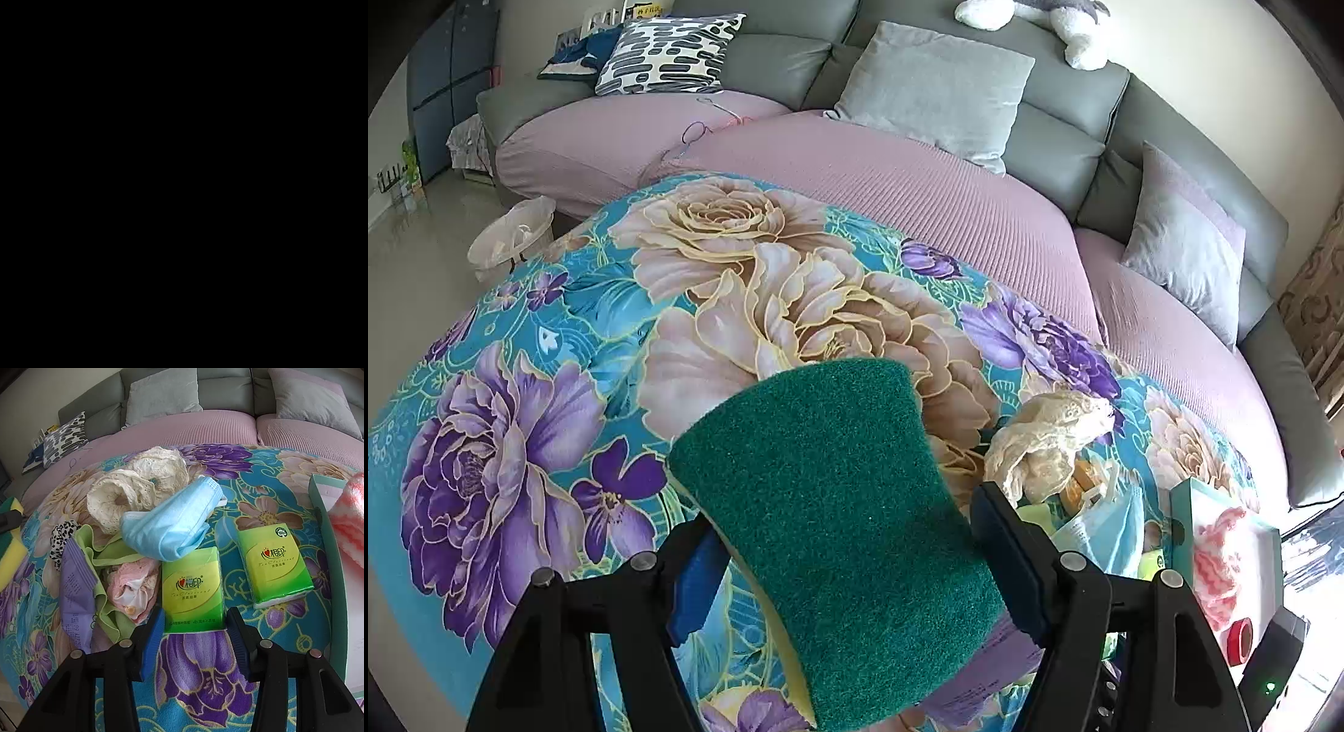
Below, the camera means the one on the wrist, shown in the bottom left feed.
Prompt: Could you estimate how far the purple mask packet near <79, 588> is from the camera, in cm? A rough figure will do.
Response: From the viewpoint of this photo, the purple mask packet near <79, 588> is 11 cm away.

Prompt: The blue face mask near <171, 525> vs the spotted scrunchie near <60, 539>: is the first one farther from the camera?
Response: No

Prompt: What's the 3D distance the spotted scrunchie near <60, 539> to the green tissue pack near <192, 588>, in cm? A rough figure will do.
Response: The straight-line distance between the spotted scrunchie near <60, 539> and the green tissue pack near <192, 588> is 18 cm.

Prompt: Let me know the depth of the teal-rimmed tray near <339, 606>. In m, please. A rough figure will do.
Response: The depth of the teal-rimmed tray near <339, 606> is 0.08 m.

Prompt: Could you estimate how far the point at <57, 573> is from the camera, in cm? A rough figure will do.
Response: The range from the camera to the point at <57, 573> is 20 cm.

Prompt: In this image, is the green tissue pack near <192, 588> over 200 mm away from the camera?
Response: No

